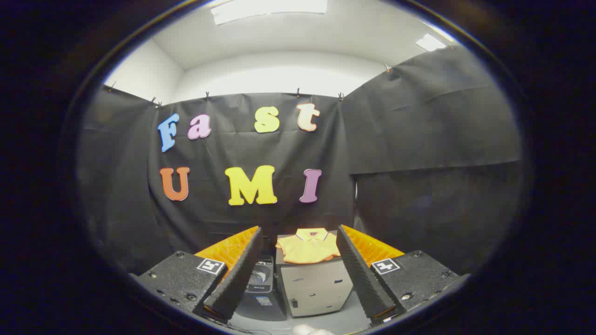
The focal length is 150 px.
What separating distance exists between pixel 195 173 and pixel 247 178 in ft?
1.492

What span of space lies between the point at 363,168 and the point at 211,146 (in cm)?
116.2

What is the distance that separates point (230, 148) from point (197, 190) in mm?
477

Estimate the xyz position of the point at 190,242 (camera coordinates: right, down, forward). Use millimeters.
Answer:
(-1010, 751, 892)

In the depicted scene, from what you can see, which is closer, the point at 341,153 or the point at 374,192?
the point at 374,192

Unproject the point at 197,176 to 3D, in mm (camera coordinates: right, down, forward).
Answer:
(-825, 59, 966)

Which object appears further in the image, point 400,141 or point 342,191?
point 342,191

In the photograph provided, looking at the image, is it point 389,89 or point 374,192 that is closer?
point 389,89

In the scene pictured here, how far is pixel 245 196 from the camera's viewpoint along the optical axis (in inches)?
40.27

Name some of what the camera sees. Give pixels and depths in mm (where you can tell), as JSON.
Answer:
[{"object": "dark top-loading washing machine", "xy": [261, 289]}, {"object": "pale grey box-shaped cabinet", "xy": [314, 289]}, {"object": "small orange-yellow polo shirt", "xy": [309, 248], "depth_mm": 604}]

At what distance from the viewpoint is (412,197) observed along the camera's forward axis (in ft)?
2.056

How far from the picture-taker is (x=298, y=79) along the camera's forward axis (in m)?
1.208

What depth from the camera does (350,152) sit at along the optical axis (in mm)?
1156

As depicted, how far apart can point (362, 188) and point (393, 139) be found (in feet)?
1.599

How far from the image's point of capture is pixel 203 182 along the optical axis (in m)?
0.974

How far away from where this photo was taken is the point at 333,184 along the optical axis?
3.788 feet

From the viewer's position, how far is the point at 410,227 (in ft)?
1.993

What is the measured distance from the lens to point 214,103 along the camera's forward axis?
1035mm
